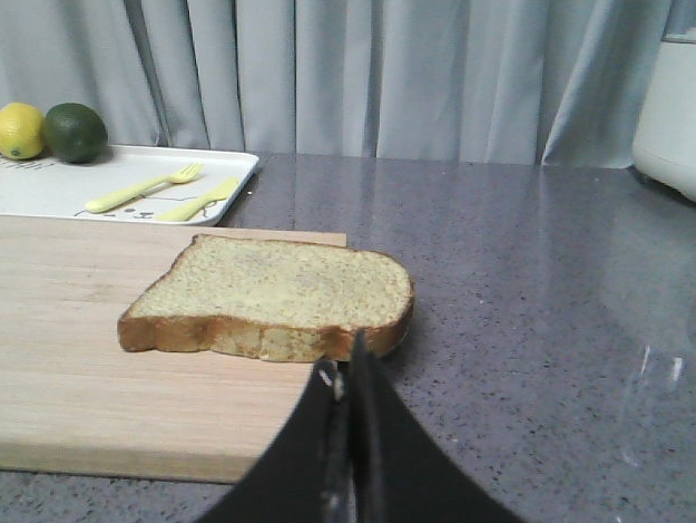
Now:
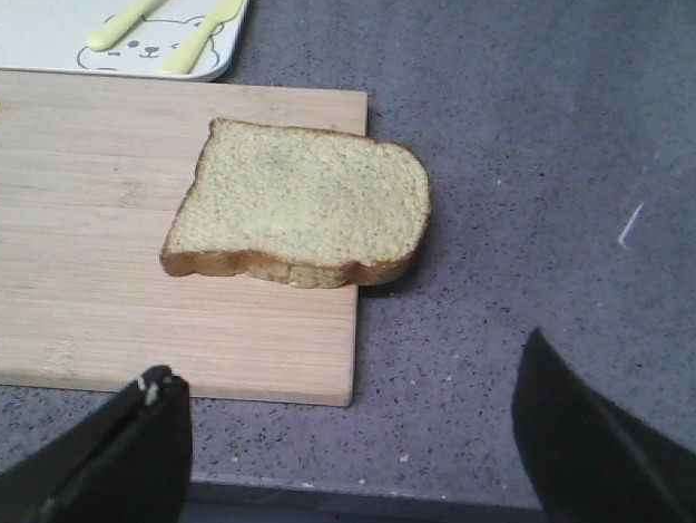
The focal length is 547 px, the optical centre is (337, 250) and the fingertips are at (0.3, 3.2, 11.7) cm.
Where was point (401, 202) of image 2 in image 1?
[382, 288]
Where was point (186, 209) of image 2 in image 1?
[156, 288]
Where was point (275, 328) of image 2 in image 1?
[240, 395]
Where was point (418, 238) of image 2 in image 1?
[401, 312]
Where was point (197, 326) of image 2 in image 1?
[148, 393]
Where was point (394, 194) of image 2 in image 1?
[375, 283]
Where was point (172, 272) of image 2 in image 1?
[128, 345]
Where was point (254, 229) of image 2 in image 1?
[226, 301]
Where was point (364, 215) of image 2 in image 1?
[344, 295]
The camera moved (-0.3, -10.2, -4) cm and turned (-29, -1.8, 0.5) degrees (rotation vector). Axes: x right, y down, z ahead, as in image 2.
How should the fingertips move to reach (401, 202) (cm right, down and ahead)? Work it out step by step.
In image 1: (382, 288)
Lens distortion: small
With the camera's turn undone = (382, 288) rotated by (29, 1.8, -0.5) degrees = (404, -6)
Disparity in y = -6 - 202 = -208 px
Pixels from centre = -6 - 250 = -256 px
Depth = (focal length × move down - pixels from centre × move ahead) / disparity = (547 × (-10.2) - (-256) × (-4)) / (-208) = (-5579.4 - 1024) / (-208) = -6603.4 / (-208) = 31.7 cm
Right of the camera = (x - centre x) × depth / focal length = (401 - 337) × 31.7 / 547 = 3.7 cm
Down from the camera = (y - centre y) × depth / focal length = (202 - 250) × 31.7 / 547 = -2.8 cm
From the fingertips = (right, down, depth) - fingertips = (3.7, -2.8, 31.7) - (0.3, 3.2, 11.7) = (3.4, -6.0, 20.0) cm
Would closing now pinch that exact spot? no
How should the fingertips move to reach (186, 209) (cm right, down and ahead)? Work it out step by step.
In image 1: (156, 288)
Lens distortion: small
With the camera's turn undone = (156, 288) rotated by (29, 1.8, -0.5) degrees = (157, -2)
Disparity in y = -2 - 209 = -211 px
Pixels from centre = -2 - 250 = -252 px
Depth = (focal length × move down - pixels from centre × move ahead) / disparity = (547 × (-10.2) - (-252) × (-4)) / (-211) = (-5579.4 - 1008) / (-211) = -6587.4 / (-211) = 31.2 cm
Right of the camera = (x - centre x) × depth / focal length = (186 - 337) × 31.2 / 547 = -8.6 cm
Down from the camera = (y - centre y) × depth / focal length = (209 - 250) × 31.2 / 547 = -2.3 cm
From the fingertips = (right, down, depth) - fingertips = (-8.6, -2.3, 31.2) - (0.3, 3.2, 11.7) = (-8.9, -5.5, 19.5) cm
Would closing now pinch that exact spot? no
